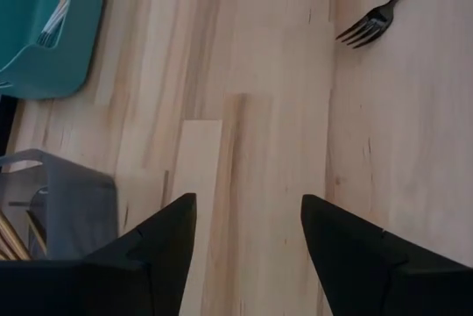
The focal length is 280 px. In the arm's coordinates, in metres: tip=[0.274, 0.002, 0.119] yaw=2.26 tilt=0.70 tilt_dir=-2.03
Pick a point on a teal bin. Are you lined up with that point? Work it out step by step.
Teal bin: pixel (31, 71)
Spot straight below the gripper: (294, 226)
Gap right in the picture ≈ -0.230 m
Gap up in the picture ≈ 0.147 m
Picture right, in the arm's axes = (cos(yaw), sin(yaw)) = (cos(2.26), sin(2.26)) = (-0.636, 0.772)
Picture up, in the arm's axes = (-sin(yaw), cos(yaw)) = (-0.772, -0.636)
Move = gap right * picture right + gap up * picture up = -0.230 * (-0.636, 0.772) + 0.147 * (-0.772, -0.636) = (0.033, -0.271) m
Target = tip + move = (0.274, 0.002) + (0.033, -0.271) = (0.307, -0.269) m
Length of the move = sqrt(0.033^2 + (-0.271)^2) = 0.273 m
Lined up (within 0.02 m)? 0.273 >= 0.02, so no
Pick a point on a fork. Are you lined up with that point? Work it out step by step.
Fork: pixel (372, 25)
Spot straight below the gripper: (294, 226)
Gap right in the picture ≈ 0.076 m
Gap up in the picture ≈ 0.159 m
Picture right, in the arm's axes = (cos(yaw), sin(yaw)) = (cos(2.26), sin(2.26)) = (-0.636, 0.772)
Picture up, in the arm's axes = (-sin(yaw), cos(yaw)) = (-0.772, -0.636)
Move = gap right * picture right + gap up * picture up = 0.076 * (-0.636, 0.772) + 0.159 * (-0.772, -0.636) = (-0.171, -0.042) m
Target = tip + move = (0.274, 0.002) + (-0.171, -0.042) = (0.103, -0.040) m
Length of the move = sqrt((-0.171)^2 + (-0.042)^2) = 0.176 m
Lined up (within 0.02 m)? 0.176 >= 0.02, so no
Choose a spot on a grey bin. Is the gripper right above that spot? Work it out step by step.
Grey bin: pixel (67, 192)
Spot straight below the gripper: (294, 226)
Gap right in the picture ≈ -0.171 m
Gap up in the picture ≈ 0.027 m
Picture right, in the arm's axes = (cos(yaw), sin(yaw)) = (cos(2.26), sin(2.26)) = (-0.636, 0.772)
Picture up, in the arm's axes = (-sin(yaw), cos(yaw)) = (-0.772, -0.636)
Move = gap right * picture right + gap up * picture up = -0.171 * (-0.636, 0.772) + 0.027 * (-0.772, -0.636) = (0.088, -0.149) m
Target = tip + move = (0.274, 0.002) + (0.088, -0.149) = (0.362, -0.147) m
Length of the move = sqrt(0.088^2 + (-0.149)^2) = 0.173 m
Lined up (within 0.02 m)? 0.173 >= 0.02, so no
